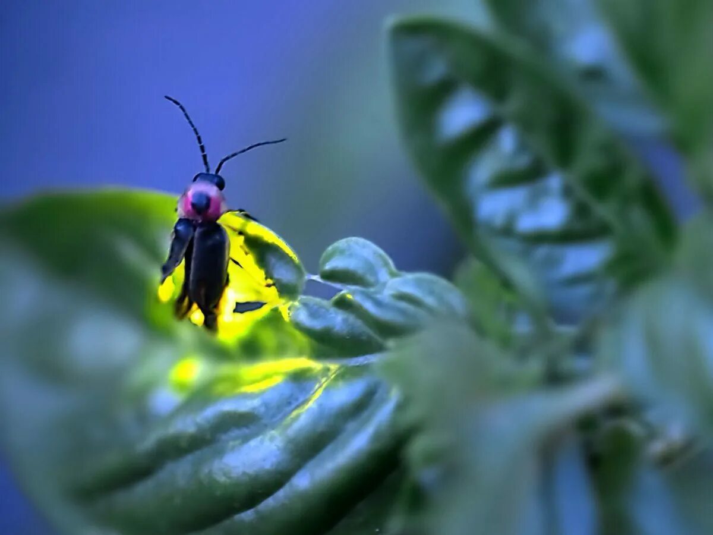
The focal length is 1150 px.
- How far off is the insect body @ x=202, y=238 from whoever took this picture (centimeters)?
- about 8.9cm
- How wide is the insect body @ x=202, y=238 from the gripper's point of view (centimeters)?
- about 0.4cm
